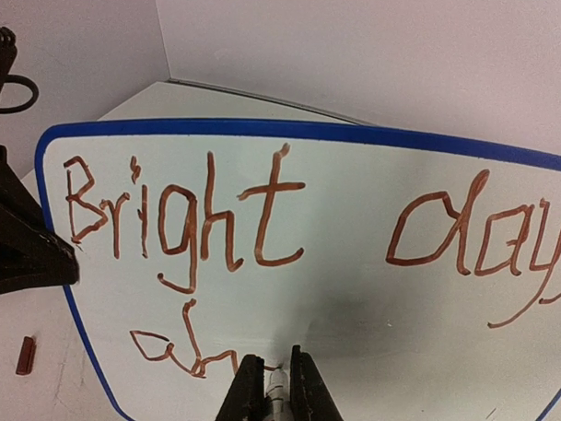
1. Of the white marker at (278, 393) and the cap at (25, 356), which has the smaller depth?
The white marker is closer to the camera.
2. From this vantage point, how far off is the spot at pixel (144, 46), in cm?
Estimated at 56.8 cm.
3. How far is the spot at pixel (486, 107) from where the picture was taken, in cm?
Maybe 37.9 cm.
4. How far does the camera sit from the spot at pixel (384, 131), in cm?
About 9.3 cm from the camera.
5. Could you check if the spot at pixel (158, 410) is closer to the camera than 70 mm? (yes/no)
no
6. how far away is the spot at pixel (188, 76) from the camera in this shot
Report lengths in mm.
The camera is 639 mm from the spot at pixel (188, 76).
